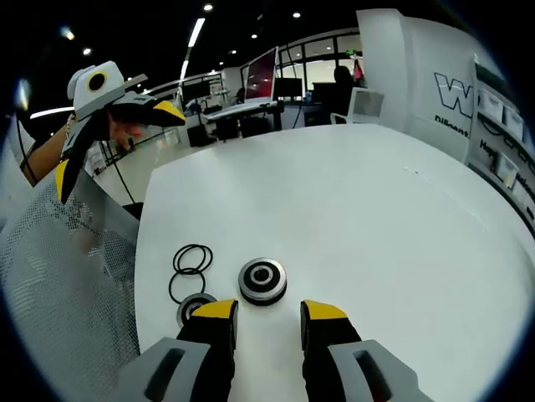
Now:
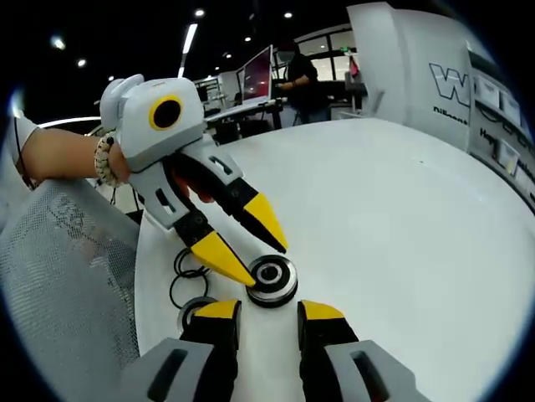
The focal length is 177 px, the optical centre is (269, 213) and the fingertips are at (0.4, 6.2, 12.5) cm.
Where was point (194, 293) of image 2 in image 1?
[192, 289]
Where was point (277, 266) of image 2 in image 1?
[269, 269]
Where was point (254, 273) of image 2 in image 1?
[248, 274]
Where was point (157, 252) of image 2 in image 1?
[156, 249]
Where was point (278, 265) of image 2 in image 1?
[270, 267]
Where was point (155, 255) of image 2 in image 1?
[155, 252]
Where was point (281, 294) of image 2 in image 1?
[271, 293]
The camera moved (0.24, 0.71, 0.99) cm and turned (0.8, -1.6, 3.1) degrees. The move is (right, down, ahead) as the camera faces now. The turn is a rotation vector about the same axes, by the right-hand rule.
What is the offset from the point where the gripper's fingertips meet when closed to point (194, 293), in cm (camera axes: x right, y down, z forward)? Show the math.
Same point in image 1: (192, 289)
Lens distortion: too large to triangulate
Estimated depth ~ 14.1 cm
Right of the camera ~ -6.9 cm
Down from the camera ~ 7.4 cm
Offset = (right, down, depth) - fingertips = (-6.9, 7.4, 14.1) - (0.4, 6.2, 12.5) = (-7.3, 1.2, 1.6) cm
Is that point where the fingertips would close? no
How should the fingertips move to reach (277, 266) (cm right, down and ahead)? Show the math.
Same point in image 1: (269, 269)
Lens distortion: small
Corrected for the turn = (269, 269) rotated by (-0.8, 1.6, -3.1) degrees = (277, 272)
Parallax in y = 272 - 266 = 6 px, too small to triangulate
Estimated depth ~ 13.3 cm
Right of the camera ~ 0.7 cm
Down from the camera ~ 4.1 cm
Offset = (right, down, depth) - fingertips = (0.7, 4.1, 13.3) - (0.4, 6.2, 12.5) = (0.3, -2.1, 0.8) cm
Is that point where the fingertips would close? no
